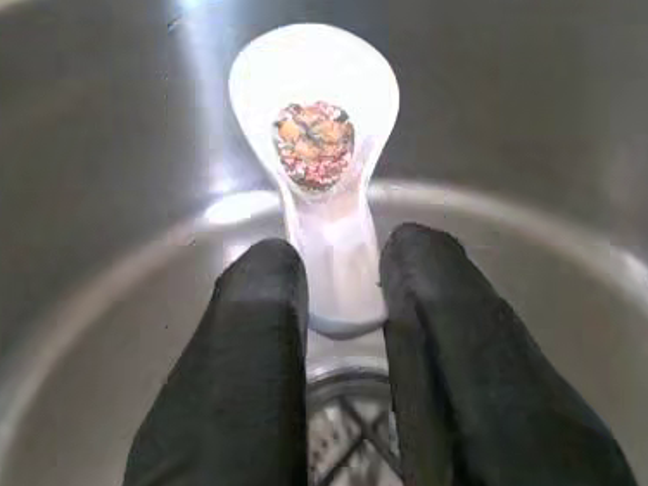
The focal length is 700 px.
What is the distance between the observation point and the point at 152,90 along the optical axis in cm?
35.3

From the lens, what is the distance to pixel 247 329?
0.231 feet

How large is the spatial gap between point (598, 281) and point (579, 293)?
0.012 metres

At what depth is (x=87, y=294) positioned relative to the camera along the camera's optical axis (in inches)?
14.27

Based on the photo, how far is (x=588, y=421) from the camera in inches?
2.61

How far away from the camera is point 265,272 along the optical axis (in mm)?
85

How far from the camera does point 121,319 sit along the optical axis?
1.199ft

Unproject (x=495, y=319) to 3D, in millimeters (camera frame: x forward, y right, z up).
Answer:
(74, 17, -8)

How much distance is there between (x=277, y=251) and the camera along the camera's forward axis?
0.093m

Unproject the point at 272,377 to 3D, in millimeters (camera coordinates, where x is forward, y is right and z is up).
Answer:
(65, -5, -12)

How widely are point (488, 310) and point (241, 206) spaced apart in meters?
0.322

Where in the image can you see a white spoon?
(313, 140)

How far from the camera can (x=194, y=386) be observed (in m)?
0.065
